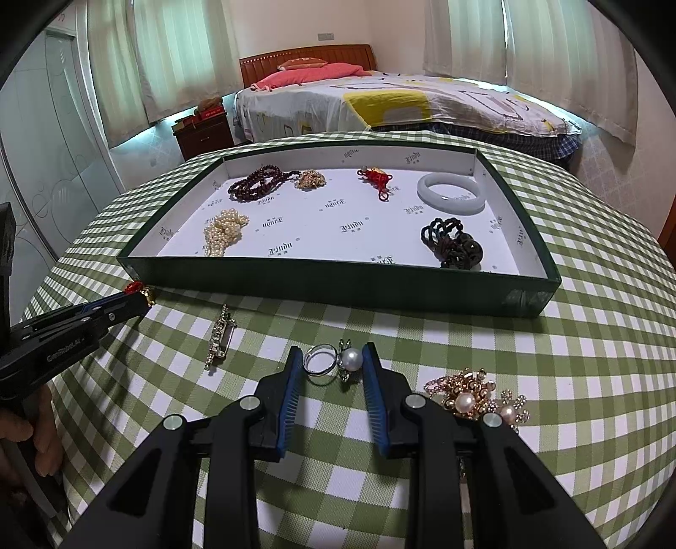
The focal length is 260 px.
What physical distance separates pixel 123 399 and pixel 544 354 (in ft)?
0.87

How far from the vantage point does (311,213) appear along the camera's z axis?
0.731 ft

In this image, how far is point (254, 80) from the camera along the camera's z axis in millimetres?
1661

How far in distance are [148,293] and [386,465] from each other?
208mm

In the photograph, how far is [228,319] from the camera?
15.3 cm

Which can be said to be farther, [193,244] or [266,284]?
[193,244]

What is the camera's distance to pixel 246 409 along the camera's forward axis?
70 millimetres

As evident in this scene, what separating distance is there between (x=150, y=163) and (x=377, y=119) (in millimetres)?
2400

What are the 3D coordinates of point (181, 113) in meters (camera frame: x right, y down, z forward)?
(-1.321, -1.576, 1.621)

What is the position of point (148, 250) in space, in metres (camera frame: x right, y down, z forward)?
(-0.179, -0.040, 0.208)

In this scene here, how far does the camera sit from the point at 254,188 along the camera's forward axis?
0.842ft

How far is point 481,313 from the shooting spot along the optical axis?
13.2 cm

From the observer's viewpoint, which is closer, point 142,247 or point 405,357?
point 405,357

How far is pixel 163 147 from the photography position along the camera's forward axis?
5.779 feet

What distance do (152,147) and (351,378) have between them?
2.67 m

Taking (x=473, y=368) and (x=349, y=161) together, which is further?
(x=349, y=161)

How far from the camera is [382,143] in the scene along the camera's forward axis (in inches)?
10.01

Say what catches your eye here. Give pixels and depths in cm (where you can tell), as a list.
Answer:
- pearl strand (224, 229)
- rhinestone brooch (220, 338): 13.8 cm
- white bangle (450, 194)
- charm (136, 288)
- pearl ring (333, 362)
- bed (380, 97): 43.4 cm
